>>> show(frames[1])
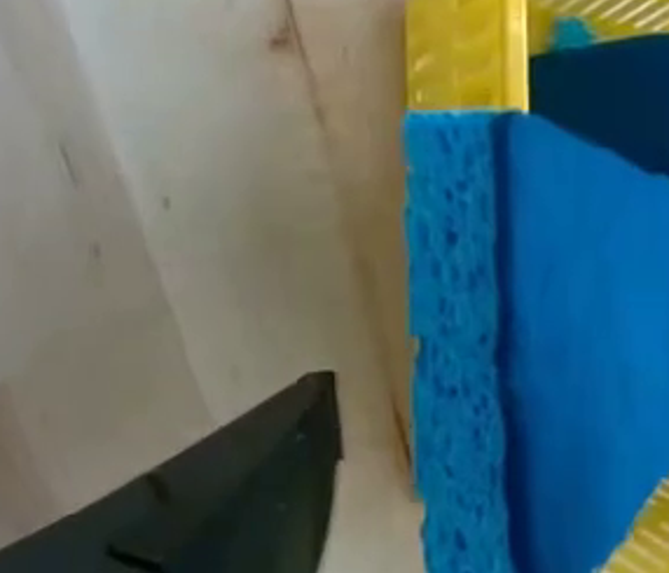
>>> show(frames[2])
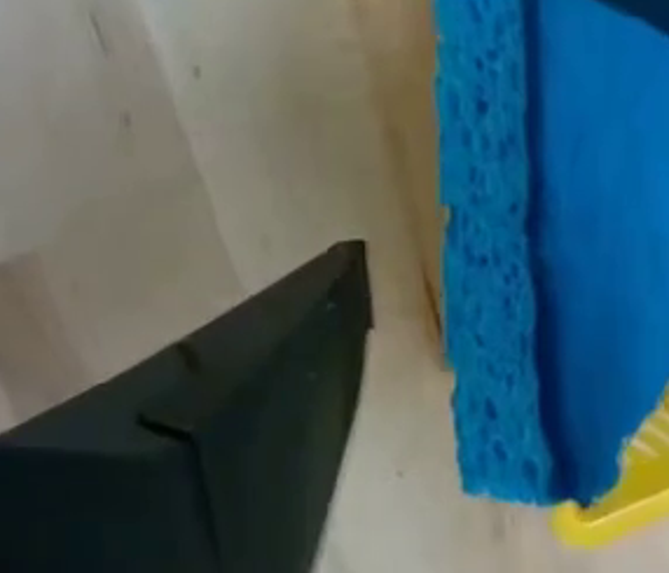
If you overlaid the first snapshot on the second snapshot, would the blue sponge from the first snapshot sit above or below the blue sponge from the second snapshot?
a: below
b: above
a
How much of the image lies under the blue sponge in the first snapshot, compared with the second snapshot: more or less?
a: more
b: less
b
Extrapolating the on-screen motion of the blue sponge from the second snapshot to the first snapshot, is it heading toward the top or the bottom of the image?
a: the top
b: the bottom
b
